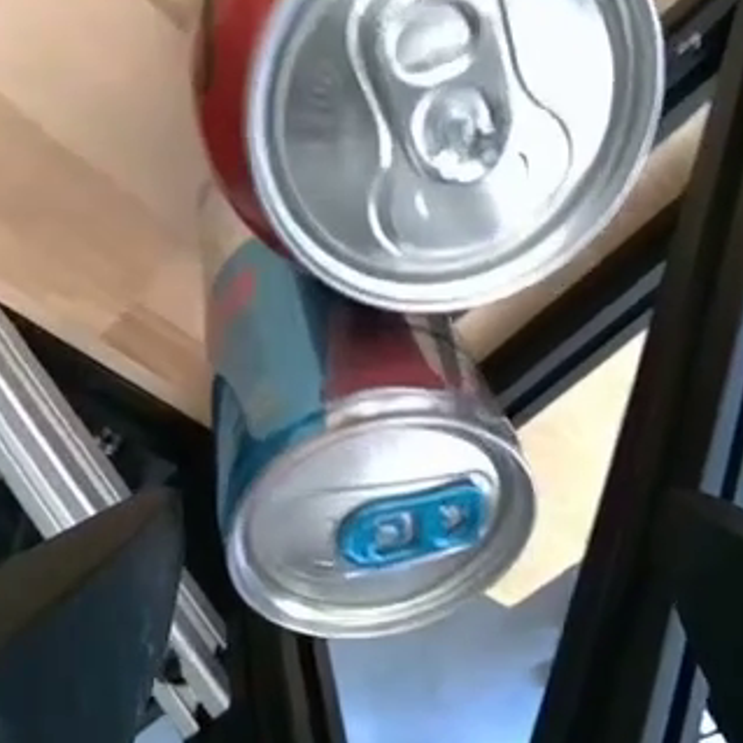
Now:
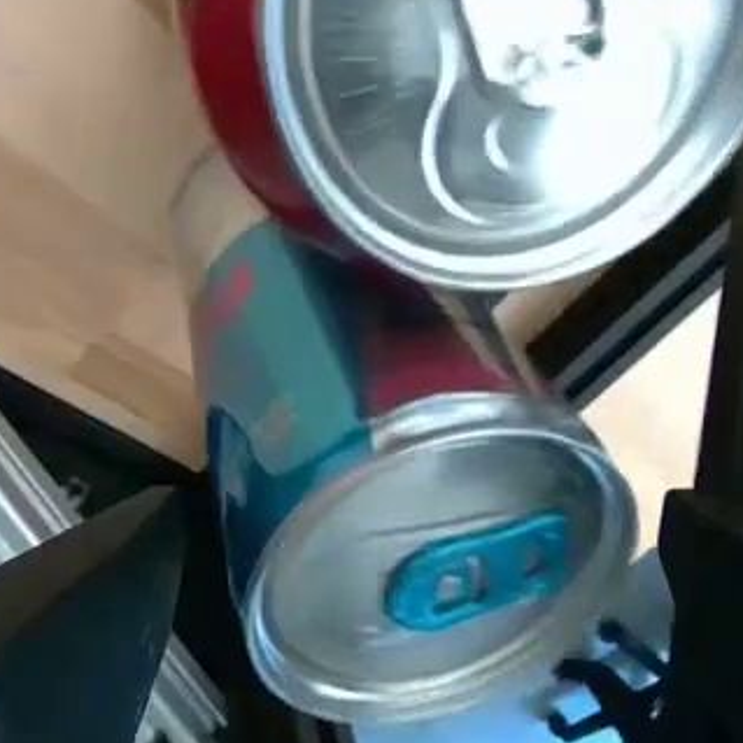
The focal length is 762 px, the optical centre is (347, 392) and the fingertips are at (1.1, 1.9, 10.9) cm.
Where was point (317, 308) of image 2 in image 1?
[304, 308]
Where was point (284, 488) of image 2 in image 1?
[262, 449]
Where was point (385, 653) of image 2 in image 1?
[339, 582]
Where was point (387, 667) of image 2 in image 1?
[341, 594]
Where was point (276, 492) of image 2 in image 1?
[255, 452]
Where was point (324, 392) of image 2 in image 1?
[298, 378]
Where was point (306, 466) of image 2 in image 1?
[278, 435]
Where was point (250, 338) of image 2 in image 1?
[246, 327]
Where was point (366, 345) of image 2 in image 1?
[334, 344]
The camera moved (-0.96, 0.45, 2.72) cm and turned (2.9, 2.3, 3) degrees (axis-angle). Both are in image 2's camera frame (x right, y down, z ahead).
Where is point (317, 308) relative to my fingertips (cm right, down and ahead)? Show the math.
Match in image 1: (304, 308)
Lens distortion: small
Without the rotation = (304, 308) rotated by (-2.9, -2.3, -3) degrees = (270, 350)
Parallax in x = 270 - 317 = -47 px
Pixels from centre = 270 - 347 = -77 px
Depth = (focal length * move right - pixels from centre * move ahead) / parallax = (762 * (-0.96) - (-77) * 2.72) / (-47) = (-731.52 - (-209.44)) / (-47) = -522.08 / (-47) = 11.1 cm
Right of the camera = (x - centre x) * depth / focal length = (317 - 347) * 11.1 / 762 = -0.4 cm
Down from the camera = (y - centre y) * depth / focal length = (308 - 392) * 11.1 / 762 = -1.2 cm
From the fingertips = (right, down, depth) - fingertips = (-0.4, -1.2, 11.1) - (1.1, 1.9, 10.9) = (-1.5, -3.1, 0.2) cm
Between the fingers? no
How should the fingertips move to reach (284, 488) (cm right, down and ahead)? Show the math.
Match in image 1: (262, 449)
Lens distortion: small
Without the rotation = (262, 449) rotated by (-2.9, -2.3, -3) degrees = (235, 494)
Parallax in x = 235 - 284 = -49 px
Pixels from centre = 235 - 347 = -112 px
Depth = (focal length * move right - pixels from centre * move ahead) / parallax = (762 * (-0.96) - (-112) * 2.72) / (-49) = (-731.52 - (-304.64)) / (-49) = -426.88 / (-49) = 8.7 cm
Right of the camera = (x - centre x) * depth / focal length = (284 - 347) * 8.7 / 762 = -0.7 cm
Down from the camera = (y - centre y) * depth / focal length = (488 - 392) * 8.7 / 762 = 1.1 cm
From the fingertips = (right, down, depth) - fingertips = (-0.7, 1.1, 8.7) - (1.1, 1.9, 10.9) = (-1.8, -0.8, -2.2) cm
Between the fingers? maybe
